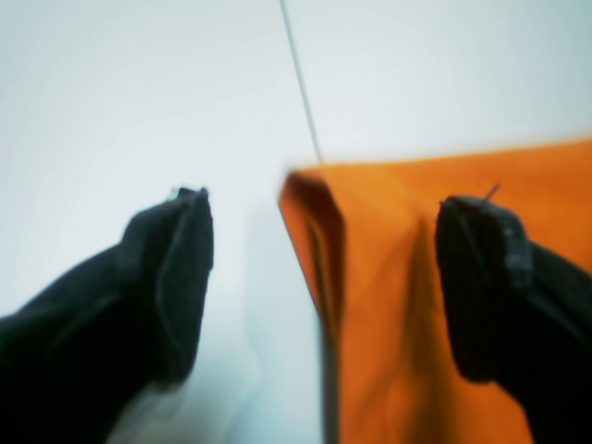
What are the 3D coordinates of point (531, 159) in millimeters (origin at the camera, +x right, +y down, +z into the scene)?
(101, -27, 182)

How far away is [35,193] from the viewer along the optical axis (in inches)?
4.72

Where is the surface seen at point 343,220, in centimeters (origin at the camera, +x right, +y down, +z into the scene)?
(1.6, 0.0, 14.4)

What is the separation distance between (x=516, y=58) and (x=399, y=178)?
9.5 centimetres

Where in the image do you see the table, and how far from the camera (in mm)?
[8, 78], 126 mm

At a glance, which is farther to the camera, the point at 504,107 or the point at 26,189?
the point at 504,107

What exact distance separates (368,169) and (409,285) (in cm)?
4.3

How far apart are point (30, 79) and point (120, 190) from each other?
39 mm

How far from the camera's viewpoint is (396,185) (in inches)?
6.17

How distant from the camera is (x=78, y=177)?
0.124 meters

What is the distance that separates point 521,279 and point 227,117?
0.104 m

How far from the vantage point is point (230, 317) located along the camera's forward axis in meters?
0.127

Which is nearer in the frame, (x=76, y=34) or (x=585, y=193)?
(x=76, y=34)

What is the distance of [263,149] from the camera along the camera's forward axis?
0.144 meters

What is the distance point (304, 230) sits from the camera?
142 mm

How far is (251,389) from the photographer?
123mm

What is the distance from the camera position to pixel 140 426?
0.114 m
